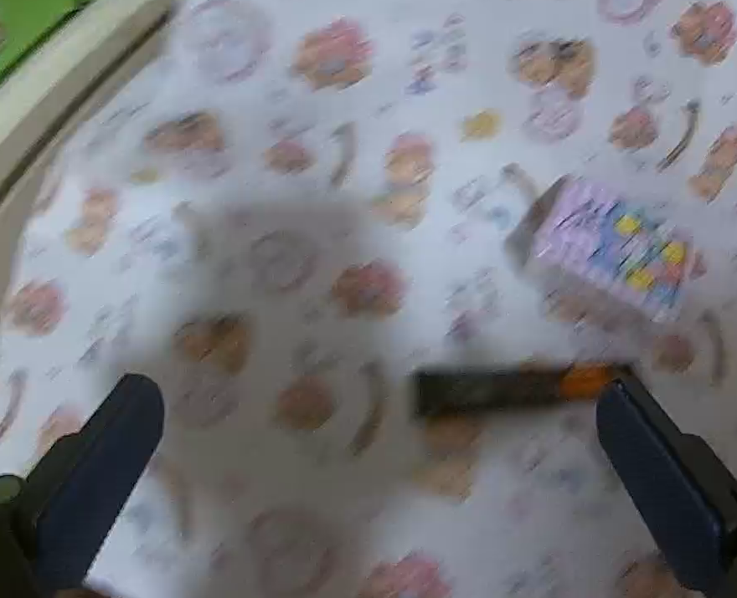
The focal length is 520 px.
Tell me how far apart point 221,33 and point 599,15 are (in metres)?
0.16

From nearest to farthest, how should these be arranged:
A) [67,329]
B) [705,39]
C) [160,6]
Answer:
1. [705,39]
2. [67,329]
3. [160,6]

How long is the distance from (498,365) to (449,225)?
0.08 m

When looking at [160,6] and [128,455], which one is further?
[160,6]

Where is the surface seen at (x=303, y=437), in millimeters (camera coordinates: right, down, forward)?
(-26, 55, 199)

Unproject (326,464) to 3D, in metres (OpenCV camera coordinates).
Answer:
(-0.016, 0.065, 0.193)

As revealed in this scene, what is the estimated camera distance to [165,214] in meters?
0.26

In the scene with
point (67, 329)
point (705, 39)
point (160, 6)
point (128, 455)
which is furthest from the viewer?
point (160, 6)

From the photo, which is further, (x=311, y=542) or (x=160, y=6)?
(x=160, y=6)

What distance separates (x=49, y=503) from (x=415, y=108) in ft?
0.70

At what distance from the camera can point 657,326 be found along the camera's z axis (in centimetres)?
22.1

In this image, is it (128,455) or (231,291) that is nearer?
(128,455)

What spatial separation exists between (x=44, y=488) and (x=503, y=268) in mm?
213

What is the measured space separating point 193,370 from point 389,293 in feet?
0.31

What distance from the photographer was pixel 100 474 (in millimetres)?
81

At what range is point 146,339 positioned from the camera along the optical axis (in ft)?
0.72

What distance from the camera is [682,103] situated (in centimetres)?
19.4

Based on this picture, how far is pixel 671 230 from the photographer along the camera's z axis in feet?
0.69

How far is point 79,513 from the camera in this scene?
0.07 metres

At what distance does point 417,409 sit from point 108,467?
0.455ft

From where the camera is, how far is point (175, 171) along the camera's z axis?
23.6 cm

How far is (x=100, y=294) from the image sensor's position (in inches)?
9.11

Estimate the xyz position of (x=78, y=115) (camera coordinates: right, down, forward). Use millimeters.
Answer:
(-226, -134, 332)
